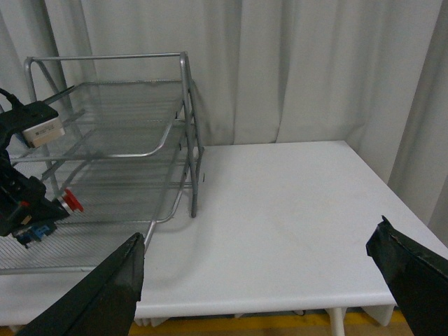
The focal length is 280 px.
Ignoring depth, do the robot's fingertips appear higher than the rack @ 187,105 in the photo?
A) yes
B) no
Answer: B
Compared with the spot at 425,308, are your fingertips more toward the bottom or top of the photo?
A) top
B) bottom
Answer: A
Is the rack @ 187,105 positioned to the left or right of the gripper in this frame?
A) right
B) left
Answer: B
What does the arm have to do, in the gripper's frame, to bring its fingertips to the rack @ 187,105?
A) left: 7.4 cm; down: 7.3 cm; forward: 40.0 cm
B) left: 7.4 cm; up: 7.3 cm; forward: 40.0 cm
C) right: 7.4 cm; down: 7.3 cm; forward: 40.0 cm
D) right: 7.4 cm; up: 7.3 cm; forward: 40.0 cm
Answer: A
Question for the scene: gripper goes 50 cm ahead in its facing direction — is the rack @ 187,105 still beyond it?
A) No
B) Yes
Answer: A
